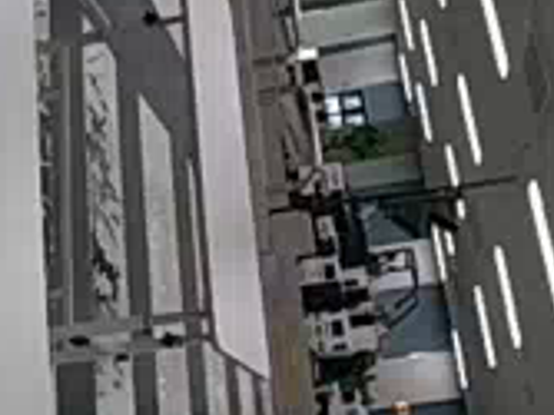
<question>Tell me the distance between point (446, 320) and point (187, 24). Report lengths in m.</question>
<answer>9.88 m</answer>
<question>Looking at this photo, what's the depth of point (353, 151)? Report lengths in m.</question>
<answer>10.20 m</answer>
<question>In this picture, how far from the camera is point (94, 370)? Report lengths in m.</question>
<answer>2.61 m</answer>
